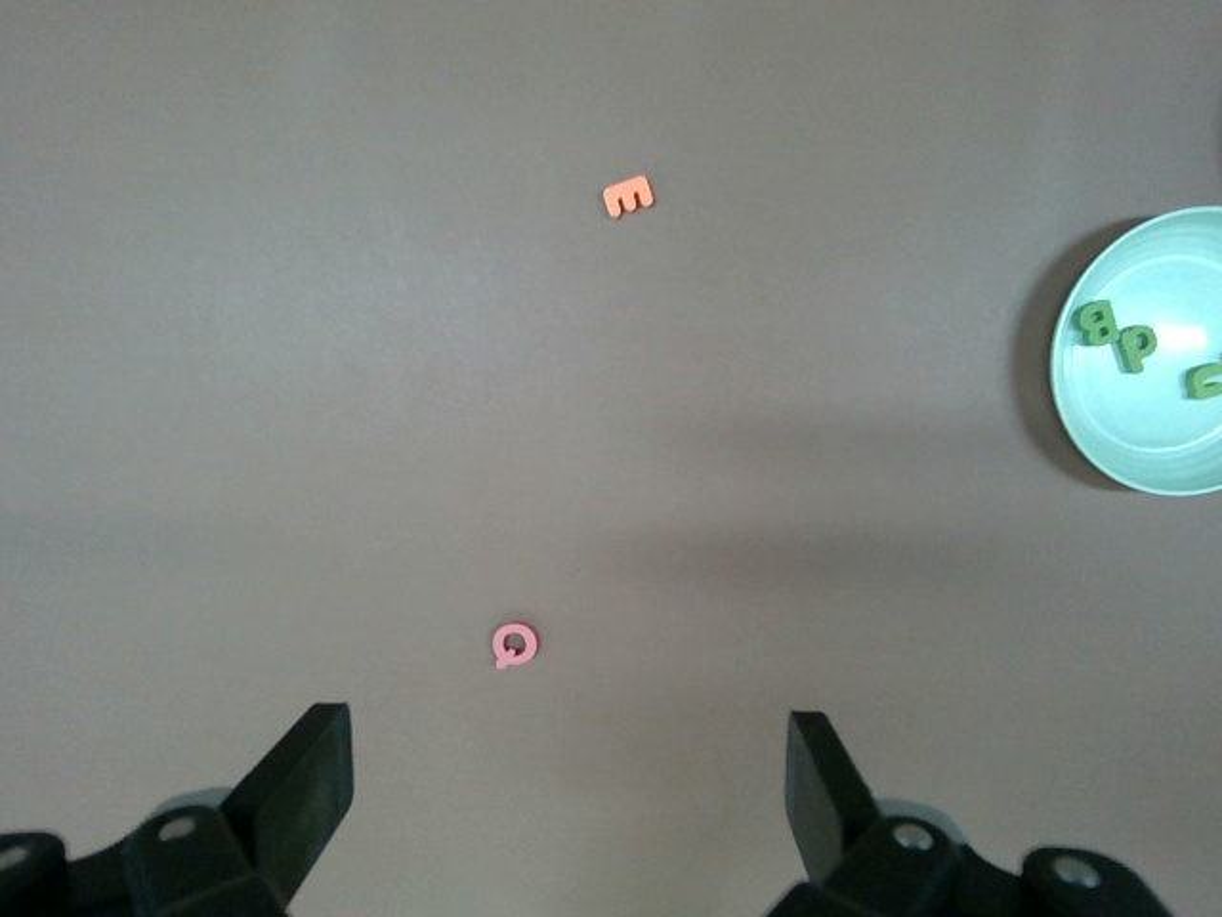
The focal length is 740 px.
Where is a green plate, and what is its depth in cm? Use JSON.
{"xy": [1167, 411], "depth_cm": 53.3}
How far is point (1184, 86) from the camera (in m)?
0.507
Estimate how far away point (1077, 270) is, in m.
0.523
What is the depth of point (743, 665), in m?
0.563
